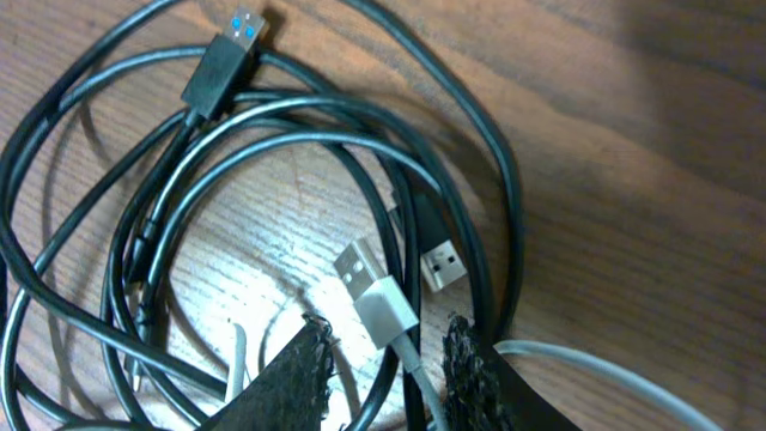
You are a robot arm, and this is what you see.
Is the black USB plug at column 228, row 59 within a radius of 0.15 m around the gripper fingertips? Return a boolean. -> True
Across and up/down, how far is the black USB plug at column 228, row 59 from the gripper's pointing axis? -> 0.053 m to the left; 0.064 m up
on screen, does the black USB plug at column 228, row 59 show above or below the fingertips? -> Above
